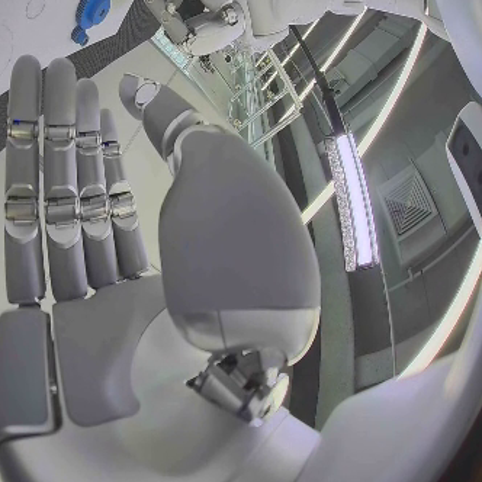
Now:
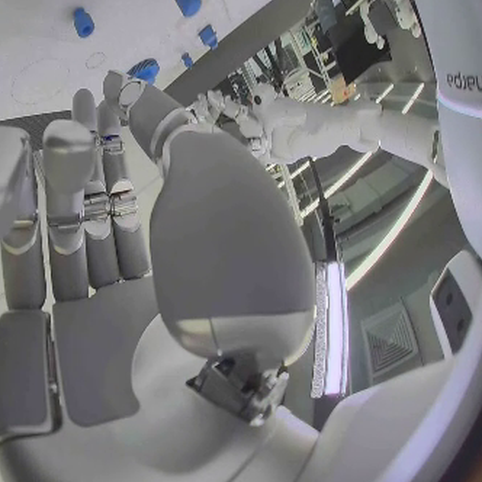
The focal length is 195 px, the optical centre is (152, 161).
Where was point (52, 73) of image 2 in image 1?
out of view
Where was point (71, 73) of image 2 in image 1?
[15, 32]
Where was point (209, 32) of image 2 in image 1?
out of view
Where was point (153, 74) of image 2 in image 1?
out of view
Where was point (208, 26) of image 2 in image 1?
out of view
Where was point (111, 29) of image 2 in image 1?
out of view
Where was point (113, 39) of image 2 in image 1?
out of view
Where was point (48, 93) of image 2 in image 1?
out of view
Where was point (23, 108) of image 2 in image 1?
out of view
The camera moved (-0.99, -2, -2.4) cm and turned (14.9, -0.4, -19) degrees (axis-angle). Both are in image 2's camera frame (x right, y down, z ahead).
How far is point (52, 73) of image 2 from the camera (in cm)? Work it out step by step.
Same point in image 1: out of view, so can't triangulate
Depth by eye ≈ 18.3 cm
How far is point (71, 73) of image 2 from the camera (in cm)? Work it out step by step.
Same point in image 1: (15, 32)
Lens distortion: too large to triangulate
Depth by eye ≈ 20.2 cm
